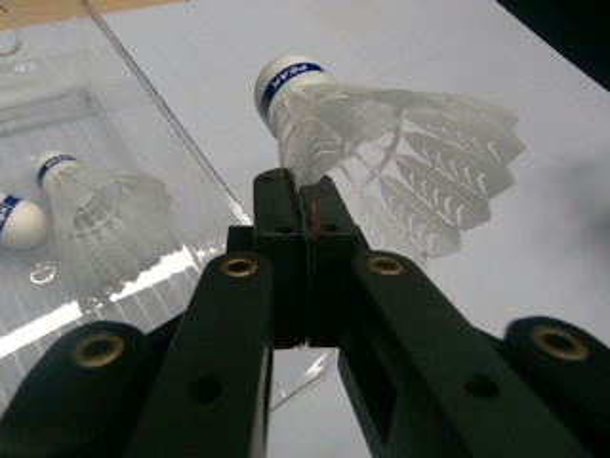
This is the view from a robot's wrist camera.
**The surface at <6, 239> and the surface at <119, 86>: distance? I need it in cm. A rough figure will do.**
11 cm

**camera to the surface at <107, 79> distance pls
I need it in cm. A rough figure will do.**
25 cm

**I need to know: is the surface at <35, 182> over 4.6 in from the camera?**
yes

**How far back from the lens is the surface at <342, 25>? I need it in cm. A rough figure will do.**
43 cm

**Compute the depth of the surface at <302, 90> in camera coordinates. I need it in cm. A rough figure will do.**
12 cm

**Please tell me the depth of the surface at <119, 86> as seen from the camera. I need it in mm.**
235 mm

